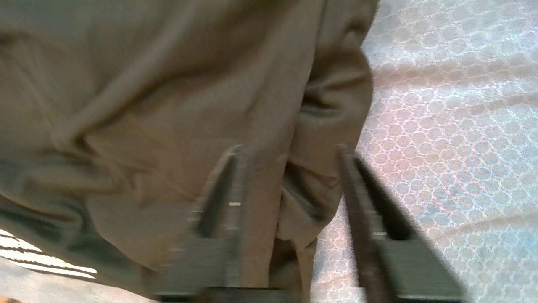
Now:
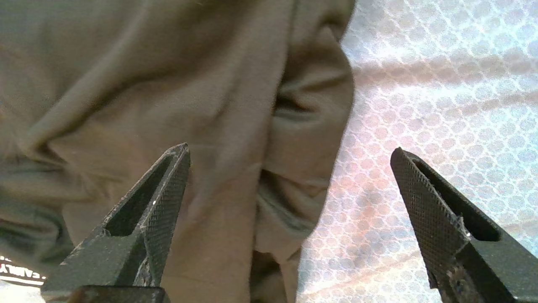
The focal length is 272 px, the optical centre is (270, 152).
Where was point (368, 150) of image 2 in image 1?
[382, 146]
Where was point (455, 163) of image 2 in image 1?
[463, 159]
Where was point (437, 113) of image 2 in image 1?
[447, 112]
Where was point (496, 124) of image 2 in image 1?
[501, 123]
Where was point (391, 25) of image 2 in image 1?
[407, 31]
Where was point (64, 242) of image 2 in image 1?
[89, 231]
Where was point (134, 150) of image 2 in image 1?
[164, 142]
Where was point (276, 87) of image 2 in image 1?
[304, 86]
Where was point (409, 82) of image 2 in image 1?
[422, 83]
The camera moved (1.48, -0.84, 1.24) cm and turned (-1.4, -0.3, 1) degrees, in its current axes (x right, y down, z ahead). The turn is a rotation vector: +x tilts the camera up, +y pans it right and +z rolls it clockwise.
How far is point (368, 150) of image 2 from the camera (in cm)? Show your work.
Same point in image 1: (382, 146)
Lens distortion: small
Without the rotation = (382, 146) rotated by (1.4, 0.3, -1) degrees = (384, 137)
Disparity in x = 384 − 368 = 16 px
Pixels from centre = 384 − 270 = 114 px
Depth = (focal length × move right − pixels from centre × move ahead) ÷ disparity = (272 × 1.48 − 114 × 1.24) ÷ 16 = (402.56 − 141.36) ÷ 16 = 261.2 ÷ 16 = 16.3 cm
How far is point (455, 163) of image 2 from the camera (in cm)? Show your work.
Same point in image 1: (463, 159)
Lens distortion: small
Without the rotation = (463, 159) rotated by (1.4, 0.3, -1) degrees = (465, 149)
Disparity in y = 149 − 163 = -14 px
Pixels from centre = 149 − 152 = -3 px
Depth = (focal length × move down − pixels from centre × move ahead) ÷ disparity = (272 × (-0.84) − (-3) × 1.24) ÷ (-14) = (-228.48 − (-3.72)) ÷ (-14) = -224.76 ÷ (-14) = 16.1 cm
